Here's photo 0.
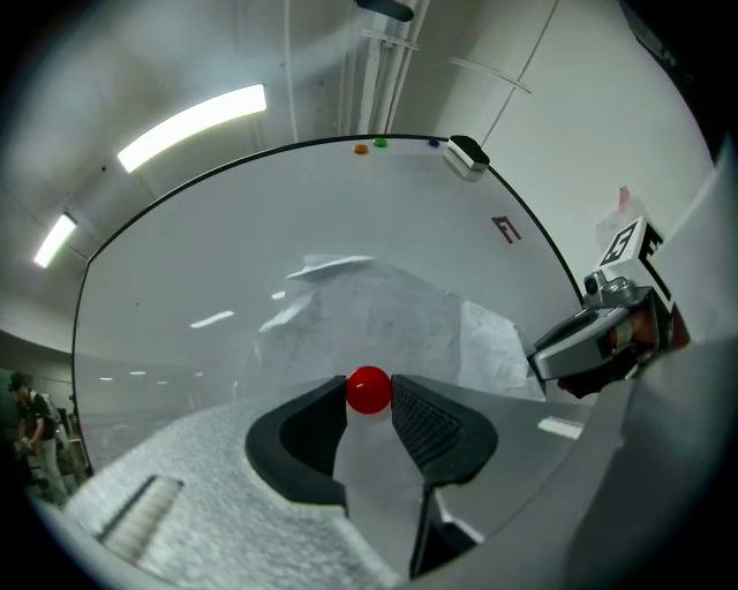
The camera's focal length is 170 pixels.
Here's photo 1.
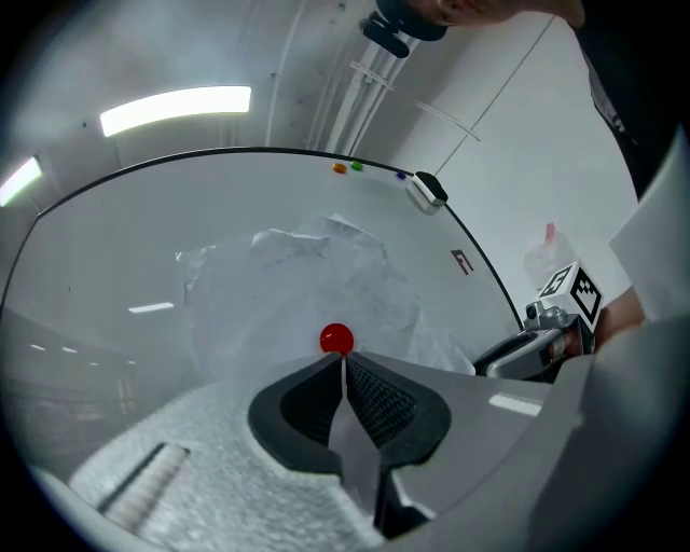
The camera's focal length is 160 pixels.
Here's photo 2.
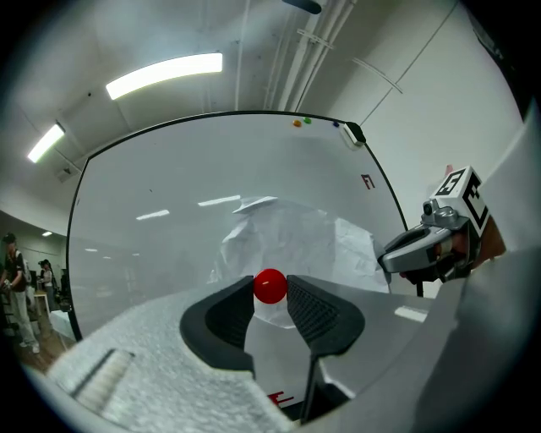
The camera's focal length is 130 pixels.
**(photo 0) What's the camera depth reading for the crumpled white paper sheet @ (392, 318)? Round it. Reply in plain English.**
Approximately 18 centimetres.

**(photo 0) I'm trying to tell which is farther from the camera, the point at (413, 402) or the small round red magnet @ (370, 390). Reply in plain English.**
I'd go with the small round red magnet @ (370, 390).

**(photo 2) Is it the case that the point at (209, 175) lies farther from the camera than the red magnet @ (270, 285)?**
yes

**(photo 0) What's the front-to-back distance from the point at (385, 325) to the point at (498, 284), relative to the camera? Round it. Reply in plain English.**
The point at (498, 284) is 4 centimetres farther back.

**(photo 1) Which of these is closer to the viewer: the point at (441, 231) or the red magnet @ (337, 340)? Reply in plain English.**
The closer one is the red magnet @ (337, 340).

